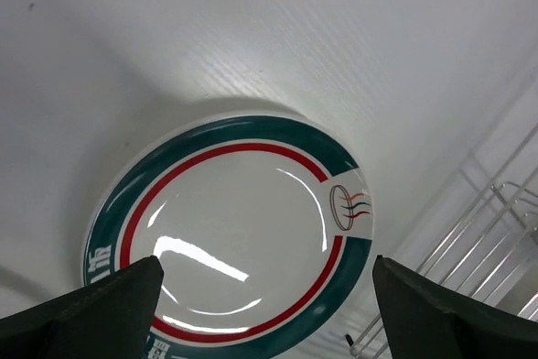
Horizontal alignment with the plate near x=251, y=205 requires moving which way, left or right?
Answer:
Left.
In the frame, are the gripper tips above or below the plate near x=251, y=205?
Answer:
Below.
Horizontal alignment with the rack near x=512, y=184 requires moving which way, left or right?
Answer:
Right.
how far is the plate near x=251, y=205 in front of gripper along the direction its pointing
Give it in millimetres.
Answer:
79 mm.
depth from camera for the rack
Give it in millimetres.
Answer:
335 mm.
